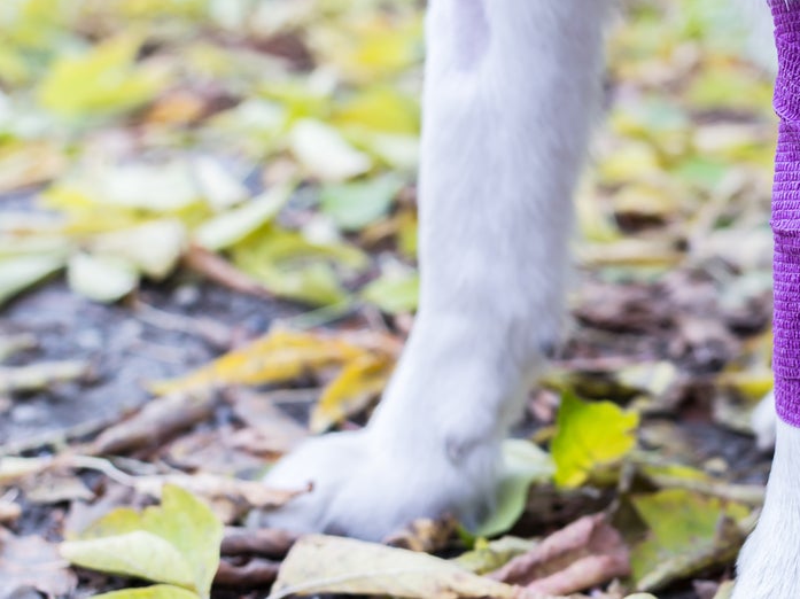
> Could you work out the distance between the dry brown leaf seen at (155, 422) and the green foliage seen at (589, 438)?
About 17.1 cm, straight-line.
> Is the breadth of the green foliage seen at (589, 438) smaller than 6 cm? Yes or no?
Yes
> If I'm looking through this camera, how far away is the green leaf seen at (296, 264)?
87.8 cm or so.
